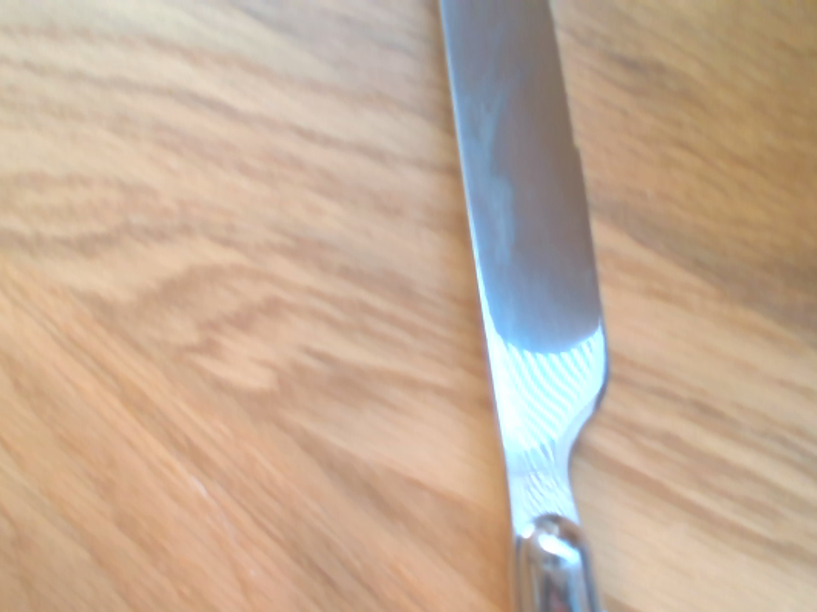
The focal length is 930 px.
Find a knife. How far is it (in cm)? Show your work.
Location: (520, 165)
Edges: (491, 374), (607, 360)
Size in the image = √((607 - 491)² + (374 - 360)²) = 117 px
Physical size ≈ 1.8 cm
Distance from the camera = focal length · physical size / size in the image = 930 · 1.8 / 117 = 14.3 cm
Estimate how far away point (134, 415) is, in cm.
14.7
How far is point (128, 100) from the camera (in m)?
0.144
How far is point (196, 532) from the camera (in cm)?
14.7
